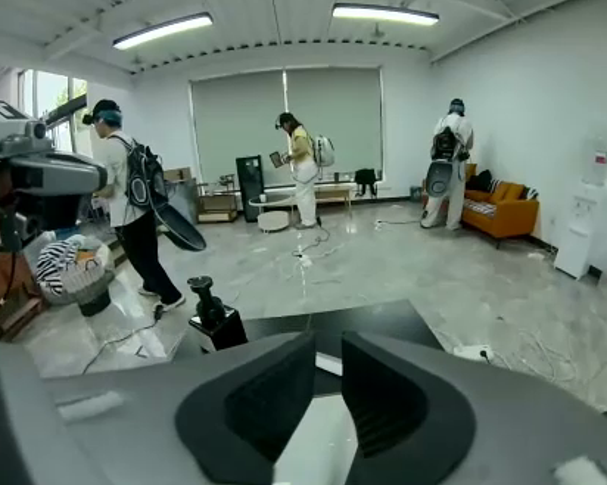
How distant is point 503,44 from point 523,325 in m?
3.55

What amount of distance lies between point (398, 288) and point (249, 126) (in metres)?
3.98

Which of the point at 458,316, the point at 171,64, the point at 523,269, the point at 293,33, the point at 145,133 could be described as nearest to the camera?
the point at 458,316

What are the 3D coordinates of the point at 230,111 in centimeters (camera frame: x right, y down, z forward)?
(-149.3, -255.7, 393.5)

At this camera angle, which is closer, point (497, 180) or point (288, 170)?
point (497, 180)

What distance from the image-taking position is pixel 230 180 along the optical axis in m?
4.00

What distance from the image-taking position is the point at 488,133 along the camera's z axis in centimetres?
251.4

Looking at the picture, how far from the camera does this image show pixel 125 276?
249.1 centimetres

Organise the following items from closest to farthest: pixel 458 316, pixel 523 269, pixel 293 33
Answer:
pixel 458 316, pixel 523 269, pixel 293 33

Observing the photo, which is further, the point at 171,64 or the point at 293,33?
the point at 171,64

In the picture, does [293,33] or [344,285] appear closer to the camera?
[344,285]

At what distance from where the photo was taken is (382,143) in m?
4.11

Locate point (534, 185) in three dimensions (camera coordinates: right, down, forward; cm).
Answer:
(289.5, -67.7, 192.0)

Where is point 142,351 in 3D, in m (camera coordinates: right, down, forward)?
(-1.184, 0.805, 1.400)

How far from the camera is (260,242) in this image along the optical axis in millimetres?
3086

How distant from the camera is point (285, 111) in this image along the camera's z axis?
3937mm

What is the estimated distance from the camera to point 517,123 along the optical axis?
192.9 cm

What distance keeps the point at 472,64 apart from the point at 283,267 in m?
4.27

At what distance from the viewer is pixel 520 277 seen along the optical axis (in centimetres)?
156.1

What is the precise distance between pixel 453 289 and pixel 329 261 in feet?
4.09

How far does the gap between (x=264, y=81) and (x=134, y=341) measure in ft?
14.70

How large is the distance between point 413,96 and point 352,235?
3.29 meters

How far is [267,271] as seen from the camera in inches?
91.66
